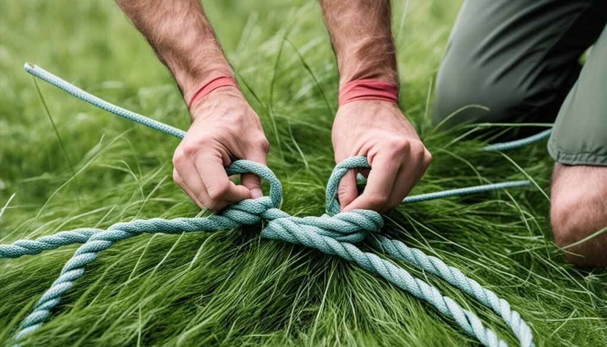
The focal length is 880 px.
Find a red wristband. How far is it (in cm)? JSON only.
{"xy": [368, 91], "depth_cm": 92.5}
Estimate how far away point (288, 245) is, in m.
0.89
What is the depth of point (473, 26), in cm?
121.3
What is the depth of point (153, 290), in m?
0.84
